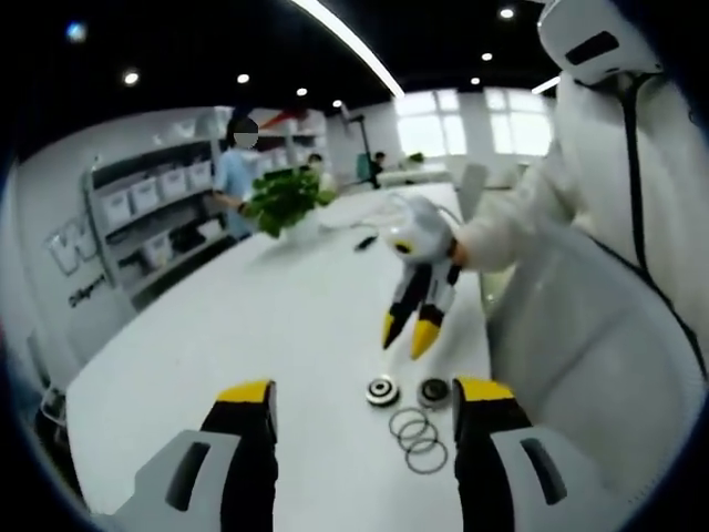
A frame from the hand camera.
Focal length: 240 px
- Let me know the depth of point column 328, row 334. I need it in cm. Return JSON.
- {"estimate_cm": 40.5}
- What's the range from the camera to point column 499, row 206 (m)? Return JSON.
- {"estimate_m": 0.314}
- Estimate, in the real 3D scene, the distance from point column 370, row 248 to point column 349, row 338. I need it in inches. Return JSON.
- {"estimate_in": 15.4}
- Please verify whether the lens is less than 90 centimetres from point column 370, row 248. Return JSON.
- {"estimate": true}
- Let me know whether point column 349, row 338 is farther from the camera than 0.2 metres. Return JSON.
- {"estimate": true}
